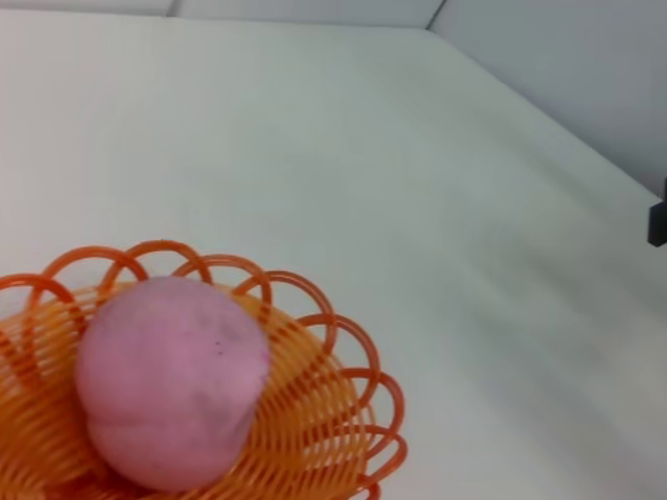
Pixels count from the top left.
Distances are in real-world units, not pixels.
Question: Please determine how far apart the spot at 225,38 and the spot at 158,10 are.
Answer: 0.047 m.

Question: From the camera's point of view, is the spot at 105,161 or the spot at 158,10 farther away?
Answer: The spot at 158,10.

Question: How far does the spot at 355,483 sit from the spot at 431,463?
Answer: 0.091 m.

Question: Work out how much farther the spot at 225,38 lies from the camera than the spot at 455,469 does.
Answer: 0.232 m.

